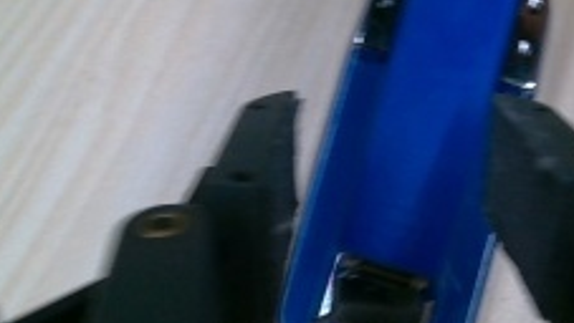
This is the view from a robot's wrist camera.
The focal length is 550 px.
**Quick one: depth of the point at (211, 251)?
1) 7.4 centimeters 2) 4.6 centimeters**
1) 7.4 centimeters

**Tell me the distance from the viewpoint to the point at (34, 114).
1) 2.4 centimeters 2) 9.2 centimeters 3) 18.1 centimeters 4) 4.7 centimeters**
3) 18.1 centimeters

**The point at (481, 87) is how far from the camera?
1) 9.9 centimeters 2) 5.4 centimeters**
1) 9.9 centimeters

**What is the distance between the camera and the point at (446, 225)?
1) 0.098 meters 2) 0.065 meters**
1) 0.098 meters

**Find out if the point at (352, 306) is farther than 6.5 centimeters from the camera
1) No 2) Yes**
2) Yes

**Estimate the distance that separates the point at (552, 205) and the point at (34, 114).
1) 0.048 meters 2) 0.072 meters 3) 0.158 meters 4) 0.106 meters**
3) 0.158 meters

